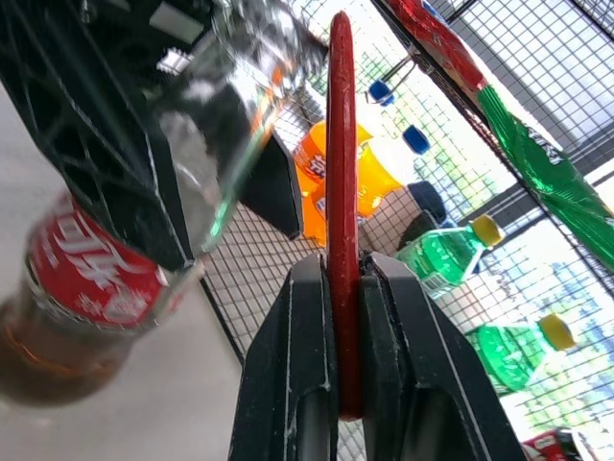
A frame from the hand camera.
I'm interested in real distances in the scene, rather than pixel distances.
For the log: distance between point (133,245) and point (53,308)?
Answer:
It comes to 2.5in.
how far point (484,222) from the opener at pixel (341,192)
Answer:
They're about 13.0in apart.
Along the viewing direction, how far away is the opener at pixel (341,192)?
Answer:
3.3in, roughly.
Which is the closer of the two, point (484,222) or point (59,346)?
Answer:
Looks like point (59,346).
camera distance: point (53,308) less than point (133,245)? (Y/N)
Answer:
N
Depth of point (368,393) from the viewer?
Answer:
Roughly 2.6in from the viewpoint.
